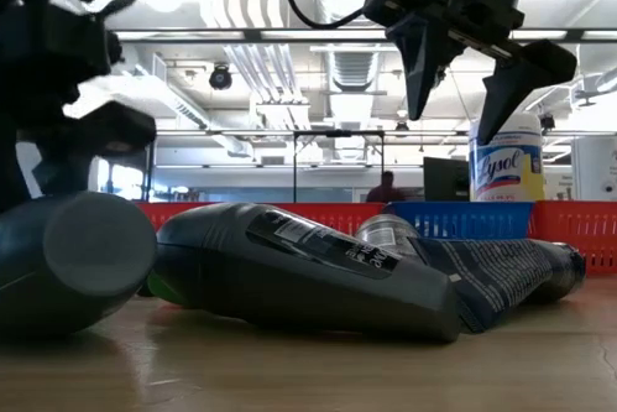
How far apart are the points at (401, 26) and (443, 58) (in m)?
0.111
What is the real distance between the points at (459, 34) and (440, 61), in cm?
8.2
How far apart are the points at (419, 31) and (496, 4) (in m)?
0.063
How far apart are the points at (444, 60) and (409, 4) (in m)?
0.117
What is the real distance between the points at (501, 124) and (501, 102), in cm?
1.9
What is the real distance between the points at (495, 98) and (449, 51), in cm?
7.7
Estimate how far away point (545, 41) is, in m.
0.340
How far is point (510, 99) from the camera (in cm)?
33.7
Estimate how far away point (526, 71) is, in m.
0.333
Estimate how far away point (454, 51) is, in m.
0.398
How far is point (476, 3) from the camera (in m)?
0.311
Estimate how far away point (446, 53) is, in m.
0.403
